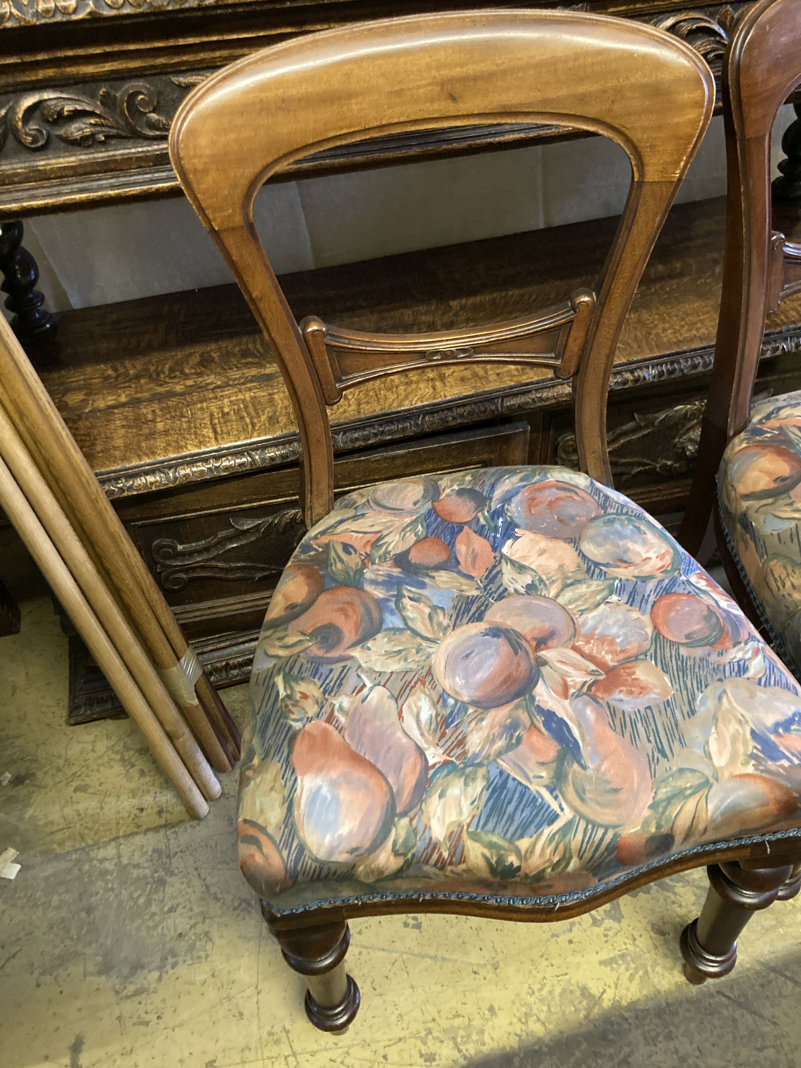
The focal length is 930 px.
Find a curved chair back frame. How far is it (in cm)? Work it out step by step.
Pixel: (443, 96)
Opposite edges: (208, 229), (708, 109)
Size in the image = sqrt((708 - 208)**2 + (229 - 109)**2) = 514 px
Actual size ~ 39.8 cm
Distance from the camera = focal length * actual size / size in the image = 930 * 39.8 / 514 = 72.0 cm
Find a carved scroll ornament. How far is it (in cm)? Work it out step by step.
Pixel: (220, 546)
Opposite edges: (156, 570), (303, 527)
Size in the image = sqrt((303 - 156)**2 + (570 - 527)**2) = 153 px
Actual size ~ 18.5 cm
Distance from the camera = focal length * actual size / size in the image = 930 * 18.5 / 153 = 112.5 cm
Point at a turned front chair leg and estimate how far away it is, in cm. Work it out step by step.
Pixel: (727, 916)
Opposite edges: (687, 978), (759, 868)
Size in the image = sqrt((759 - 687)**2 + (978 - 868)**2) = 131 px
Actual size ~ 12.6 cm
Distance from the camera = focal length * actual size / size in the image = 930 * 12.6 / 131 = 89.5 cm
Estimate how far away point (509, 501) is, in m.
0.897
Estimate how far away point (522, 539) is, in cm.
86.0
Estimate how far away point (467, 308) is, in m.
1.163
